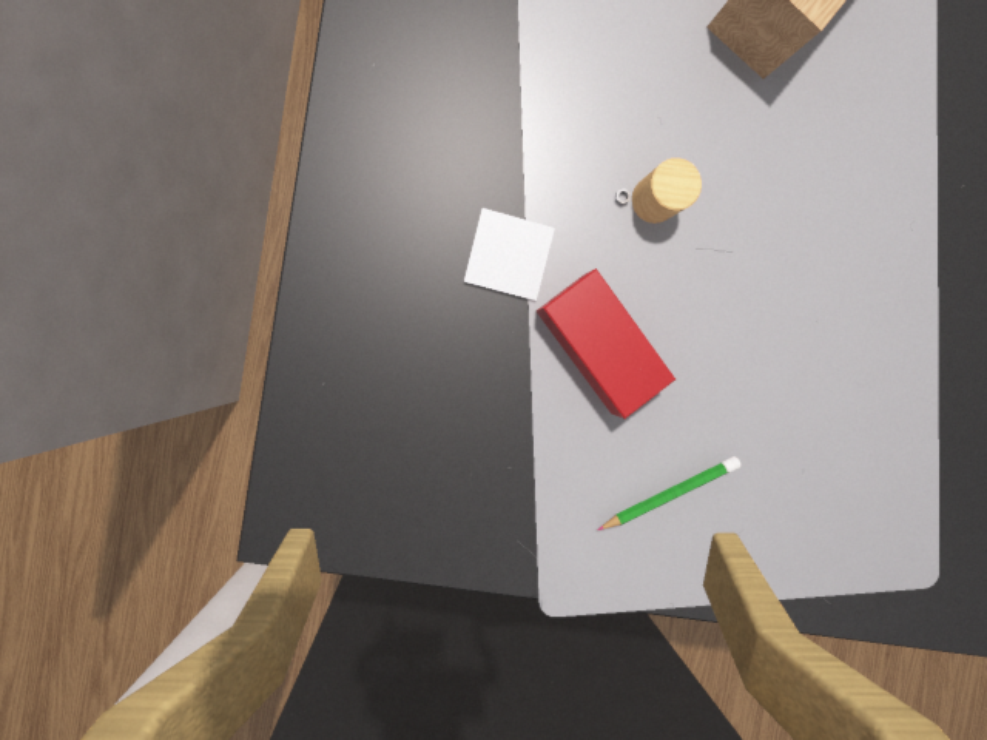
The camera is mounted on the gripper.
How far does the arm still need to advance before the fingertips are even with the block at (605,344)?
A. 15.2 centimetres
B. 24.6 centimetres
B. 24.6 centimetres
How far does the arm still need to advance before the fingertips are even with the surface at (472,281)?
A. 15.1 centimetres
B. 8.0 centimetres
C. 4.3 centimetres
D. 28.4 centimetres
D. 28.4 centimetres
How far does the arm still need to advance before the fingertips are even with the pencil?
A. 23.4 centimetres
B. 63.9 centimetres
C. 38.7 centimetres
D. 105.5 centimetres
A. 23.4 centimetres
How far does the arm still need to advance before the fingertips are even with the tile at (509,255)?
A. 61.0 centimetres
B. 29.3 centimetres
B. 29.3 centimetres
How far does the arm still need to advance before the fingertips are even with the cylinder?
A. 59.2 centimetres
B. 28.1 centimetres
B. 28.1 centimetres
How far does the arm still need to advance before the fingertips are even with the nut?
A. 31.7 centimetres
B. 51.5 centimetres
A. 31.7 centimetres
What about the surface at (312,164), within 20 centimetres of the jaw tips?
A. No
B. Yes
A. No
Need to align with the nut: what's my horizontal and vertical correction?
A. 8.4 centimetres to the left and 4.2 centimetres up
B. 8.4 centimetres to the left and 4.2 centimetres down
C. 8.4 centimetres to the right and 4.2 centimetres up
D. 8.4 centimetres to the right and 4.2 centimetres down
C. 8.4 centimetres to the right and 4.2 centimetres up
